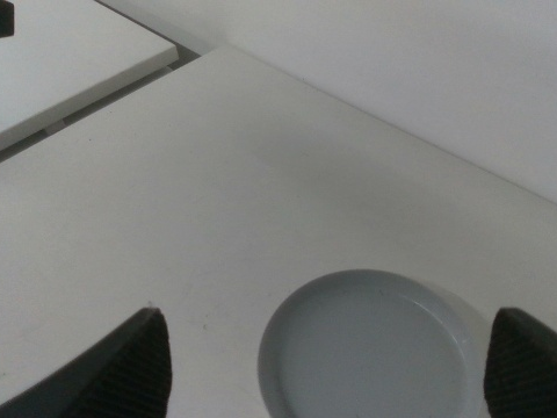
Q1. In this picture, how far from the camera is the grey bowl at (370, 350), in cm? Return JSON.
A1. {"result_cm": 47.9}

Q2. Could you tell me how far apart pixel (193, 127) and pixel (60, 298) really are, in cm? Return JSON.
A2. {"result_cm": 28.9}

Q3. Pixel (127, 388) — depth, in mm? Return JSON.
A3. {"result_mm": 95}

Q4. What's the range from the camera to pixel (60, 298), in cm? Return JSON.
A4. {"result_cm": 54.1}

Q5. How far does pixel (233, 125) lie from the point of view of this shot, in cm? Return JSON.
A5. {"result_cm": 71.8}

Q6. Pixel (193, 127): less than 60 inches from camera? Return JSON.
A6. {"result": true}

